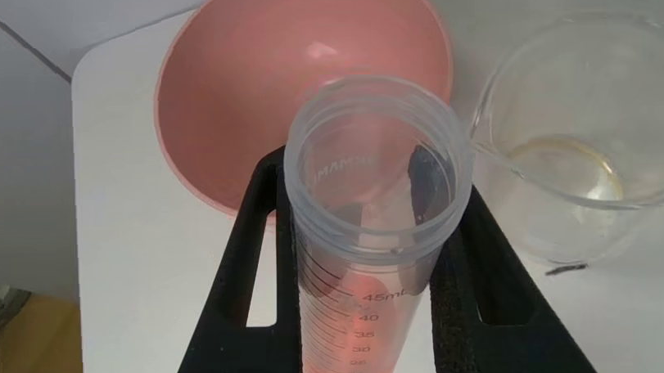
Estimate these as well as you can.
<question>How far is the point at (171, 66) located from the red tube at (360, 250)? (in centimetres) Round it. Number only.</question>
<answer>22</answer>
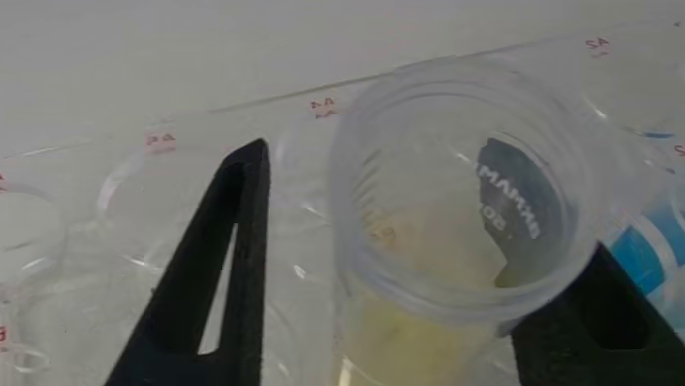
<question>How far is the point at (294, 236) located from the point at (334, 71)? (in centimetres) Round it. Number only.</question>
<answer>8</answer>
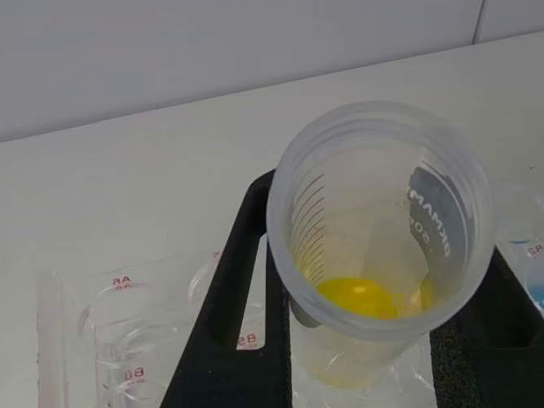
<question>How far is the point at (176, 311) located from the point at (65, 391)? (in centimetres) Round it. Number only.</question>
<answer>6</answer>
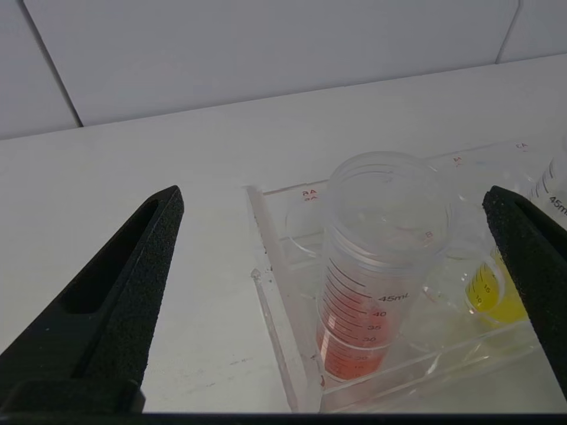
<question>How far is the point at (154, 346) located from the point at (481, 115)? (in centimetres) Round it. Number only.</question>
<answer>31</answer>
